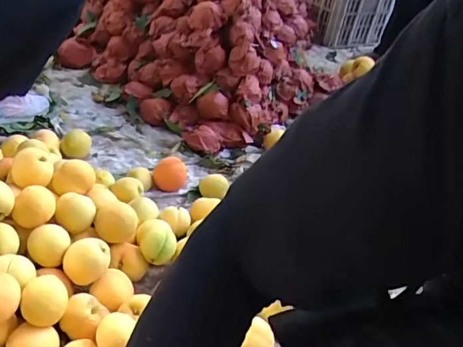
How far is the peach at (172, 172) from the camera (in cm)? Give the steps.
Edge pixels: (169, 156), (169, 192)
Actual size ≈ 8.3 cm
Apparent size = 192 − 156 = 36 px
Focal length ≈ 460 px
Depth = focal length × actual size / apparent size = 460 × 8.3 / 36 = 106.1 cm
